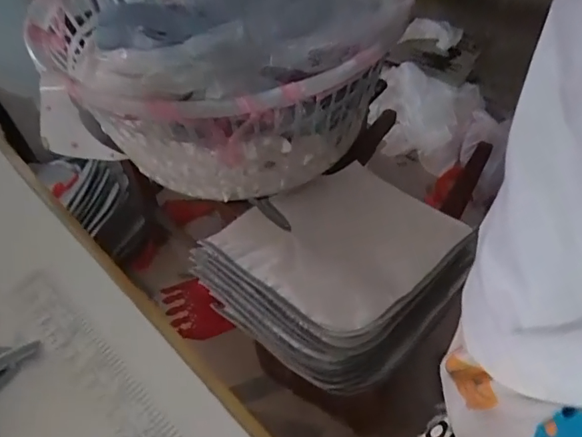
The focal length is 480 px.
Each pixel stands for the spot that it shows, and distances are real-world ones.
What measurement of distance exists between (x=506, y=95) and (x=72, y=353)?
139.0 cm

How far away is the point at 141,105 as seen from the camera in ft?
1.661

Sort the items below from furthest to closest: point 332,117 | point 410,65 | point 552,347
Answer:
point 410,65, point 332,117, point 552,347

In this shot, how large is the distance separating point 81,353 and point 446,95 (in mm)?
1423

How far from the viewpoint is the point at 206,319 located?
108.2 centimetres

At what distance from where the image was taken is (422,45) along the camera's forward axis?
148.8cm

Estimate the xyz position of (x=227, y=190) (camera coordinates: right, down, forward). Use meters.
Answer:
(-0.086, -0.037, 0.643)

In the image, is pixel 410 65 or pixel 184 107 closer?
pixel 184 107

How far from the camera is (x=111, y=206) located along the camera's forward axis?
104.9 cm

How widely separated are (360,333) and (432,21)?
123.5 centimetres

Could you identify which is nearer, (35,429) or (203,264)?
(35,429)

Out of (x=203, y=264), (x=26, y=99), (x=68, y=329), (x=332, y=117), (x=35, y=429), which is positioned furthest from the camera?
(x=26, y=99)

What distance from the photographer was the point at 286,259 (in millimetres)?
616

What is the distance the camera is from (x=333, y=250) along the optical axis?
2.089 ft

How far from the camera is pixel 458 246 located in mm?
633

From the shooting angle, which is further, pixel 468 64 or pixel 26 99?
pixel 468 64

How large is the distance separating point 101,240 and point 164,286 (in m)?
0.181

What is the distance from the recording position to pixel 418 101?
4.680ft

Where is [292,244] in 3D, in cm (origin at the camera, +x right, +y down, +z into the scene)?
(0.2, 3.5, 64.7)

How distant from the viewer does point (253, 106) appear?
490mm

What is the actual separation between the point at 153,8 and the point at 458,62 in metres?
1.104

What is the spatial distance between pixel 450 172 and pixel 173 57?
0.946 metres

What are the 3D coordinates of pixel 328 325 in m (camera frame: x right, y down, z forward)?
(0.042, 0.120, 0.536)
